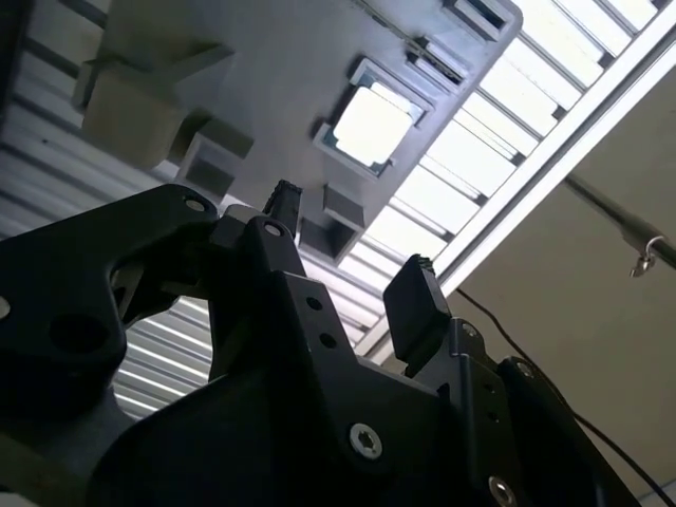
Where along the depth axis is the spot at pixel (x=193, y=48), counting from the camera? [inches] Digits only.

10.3

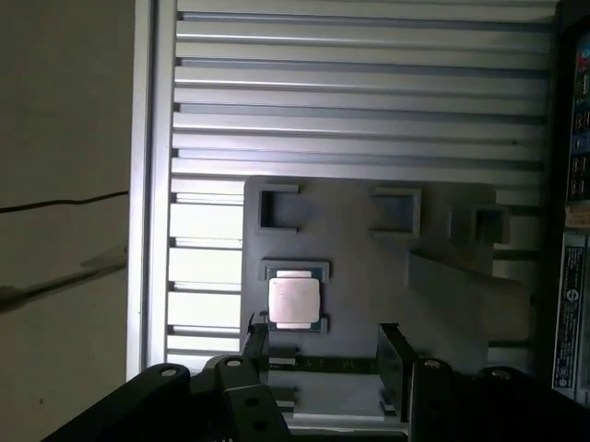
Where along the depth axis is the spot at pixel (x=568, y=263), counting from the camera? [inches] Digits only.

11.8

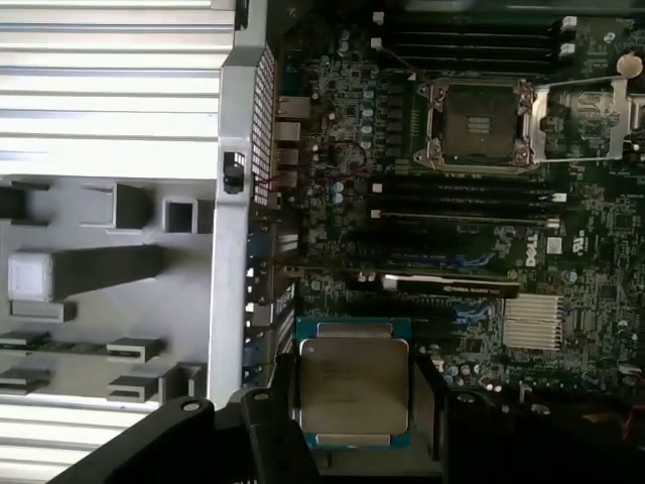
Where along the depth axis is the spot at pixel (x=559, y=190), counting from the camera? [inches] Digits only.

12.8

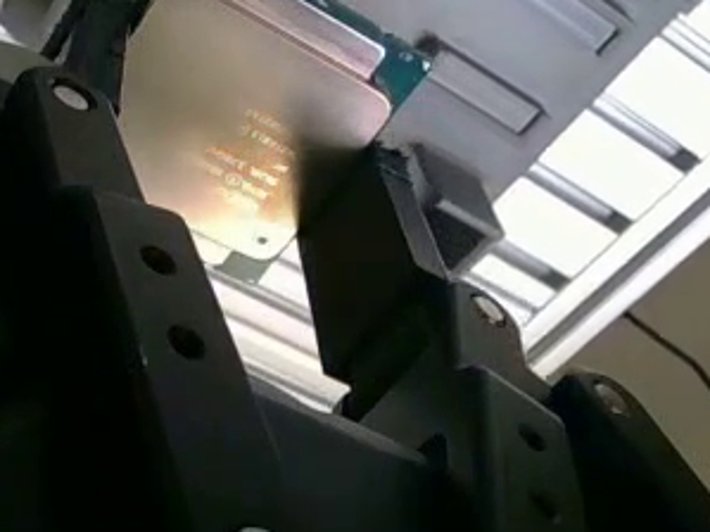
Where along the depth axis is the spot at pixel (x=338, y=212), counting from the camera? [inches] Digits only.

6.0

